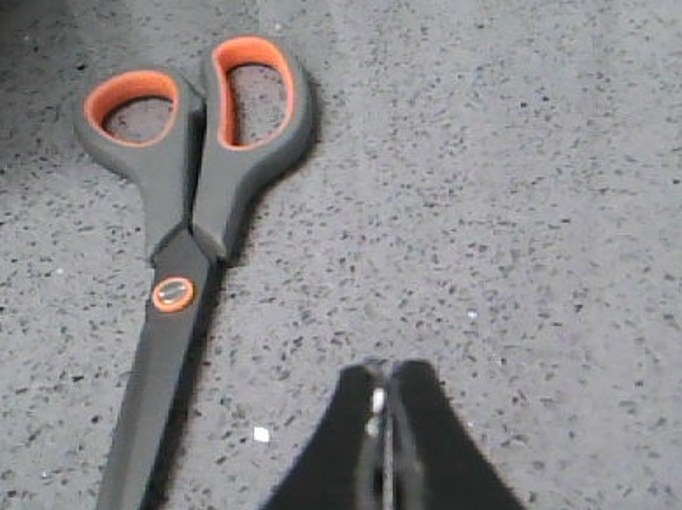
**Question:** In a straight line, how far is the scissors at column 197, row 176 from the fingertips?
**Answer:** 16.3 cm.

